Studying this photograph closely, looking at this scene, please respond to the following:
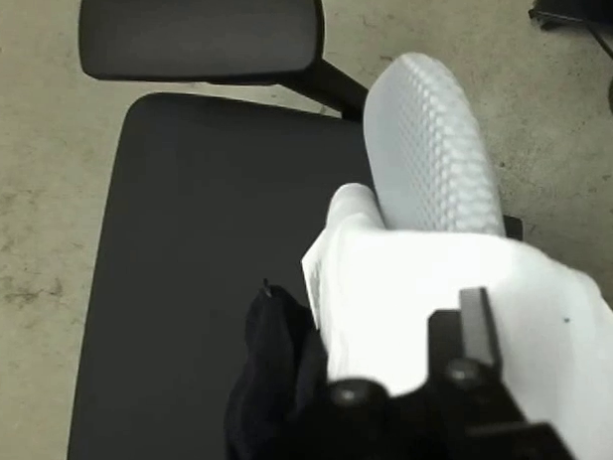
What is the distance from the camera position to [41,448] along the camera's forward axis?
55.91 inches

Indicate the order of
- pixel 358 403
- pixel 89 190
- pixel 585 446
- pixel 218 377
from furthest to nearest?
pixel 89 190 → pixel 218 377 → pixel 585 446 → pixel 358 403

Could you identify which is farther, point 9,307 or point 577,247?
point 9,307

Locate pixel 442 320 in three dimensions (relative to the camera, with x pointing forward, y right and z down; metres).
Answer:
(0.153, 0.029, 0.019)

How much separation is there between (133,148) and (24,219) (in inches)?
26.37

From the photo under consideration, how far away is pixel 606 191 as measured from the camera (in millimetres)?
1143

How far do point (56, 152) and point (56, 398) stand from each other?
450 mm

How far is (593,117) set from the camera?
1.16 metres

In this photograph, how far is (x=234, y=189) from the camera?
81.8cm

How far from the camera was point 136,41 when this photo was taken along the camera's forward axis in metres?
0.66

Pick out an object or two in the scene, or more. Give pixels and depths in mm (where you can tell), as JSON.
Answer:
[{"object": "backrest", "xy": [433, 145]}, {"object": "black shirt", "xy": [273, 374]}, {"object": "chair", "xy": [215, 295], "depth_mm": 819}, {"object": "white towel", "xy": [551, 364]}]

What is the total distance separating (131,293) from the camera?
0.86 meters

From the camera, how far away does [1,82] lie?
147.8 cm

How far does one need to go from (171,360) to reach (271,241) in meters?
0.17

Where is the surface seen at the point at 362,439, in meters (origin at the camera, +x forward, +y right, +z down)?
(0.107, 0.008, 0.031)

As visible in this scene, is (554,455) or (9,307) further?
(9,307)

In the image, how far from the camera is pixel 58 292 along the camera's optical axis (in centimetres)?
142.1

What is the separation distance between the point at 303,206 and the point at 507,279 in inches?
23.76
